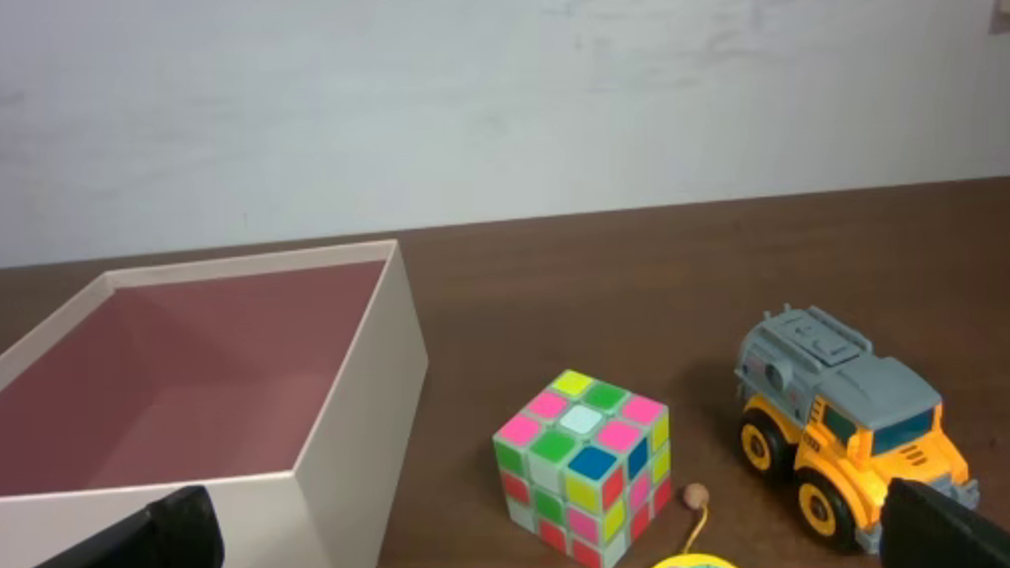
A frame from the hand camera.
### Width of the puzzle cube located at x=581, y=446 greater than 2in?
Yes.

### Distance from the puzzle cube located at x=581, y=446 to the truck located at x=844, y=434 in inches?
4.2

